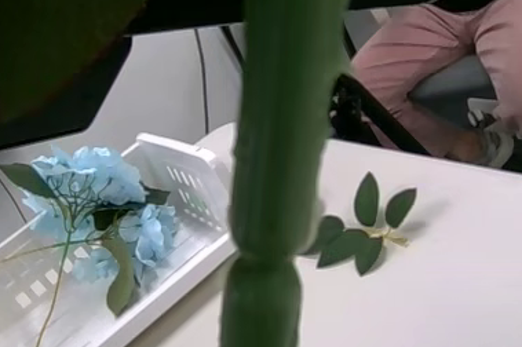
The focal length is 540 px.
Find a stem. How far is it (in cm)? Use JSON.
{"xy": [68, 241], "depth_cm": 71.7}
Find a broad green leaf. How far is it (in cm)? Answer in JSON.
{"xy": [365, 205], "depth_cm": 56.0}
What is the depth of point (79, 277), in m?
0.77
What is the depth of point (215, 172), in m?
0.61
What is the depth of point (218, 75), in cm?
271.1
